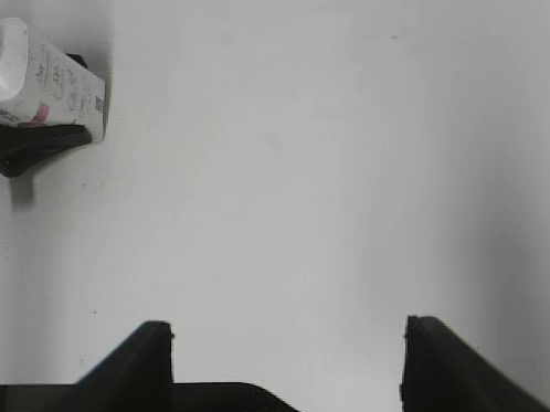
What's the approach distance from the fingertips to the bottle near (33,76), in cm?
28.2 cm
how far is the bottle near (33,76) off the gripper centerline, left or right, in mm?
left by 164 mm
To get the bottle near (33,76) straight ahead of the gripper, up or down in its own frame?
up
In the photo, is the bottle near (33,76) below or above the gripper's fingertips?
above
